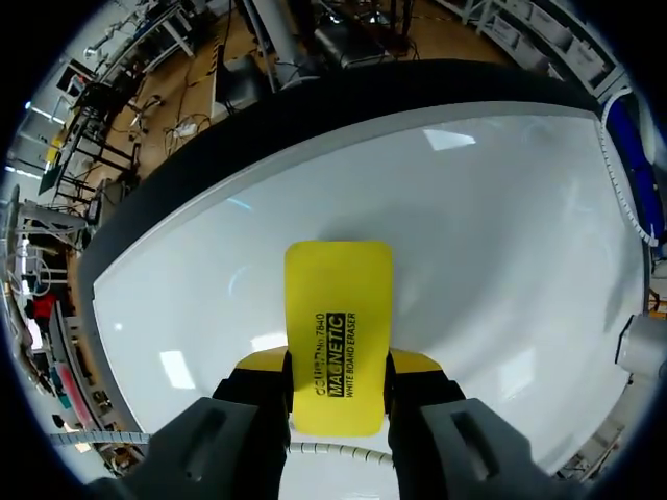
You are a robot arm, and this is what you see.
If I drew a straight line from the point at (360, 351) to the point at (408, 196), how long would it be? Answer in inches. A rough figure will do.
About 4in.

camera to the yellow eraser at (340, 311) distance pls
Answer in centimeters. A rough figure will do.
About 9cm.

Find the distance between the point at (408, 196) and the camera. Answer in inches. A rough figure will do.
About 5in.

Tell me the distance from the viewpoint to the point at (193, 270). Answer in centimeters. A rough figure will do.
About 14cm.

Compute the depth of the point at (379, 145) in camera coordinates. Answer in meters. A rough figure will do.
About 0.13m.

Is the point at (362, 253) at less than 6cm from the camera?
Nope.

